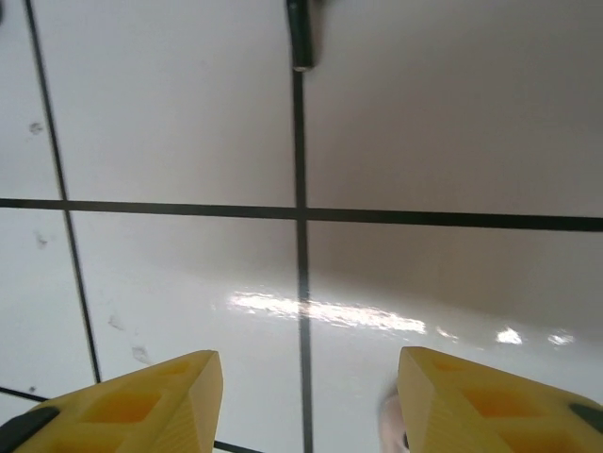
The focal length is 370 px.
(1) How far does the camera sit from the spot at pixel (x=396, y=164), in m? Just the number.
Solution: 0.106
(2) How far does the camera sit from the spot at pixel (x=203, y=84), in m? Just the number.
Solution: 0.118
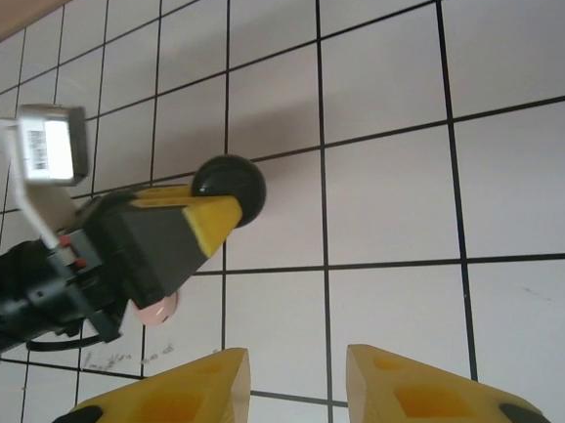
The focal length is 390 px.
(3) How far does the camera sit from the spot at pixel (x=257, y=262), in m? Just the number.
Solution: 0.334
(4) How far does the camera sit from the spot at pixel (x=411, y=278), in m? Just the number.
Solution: 0.269
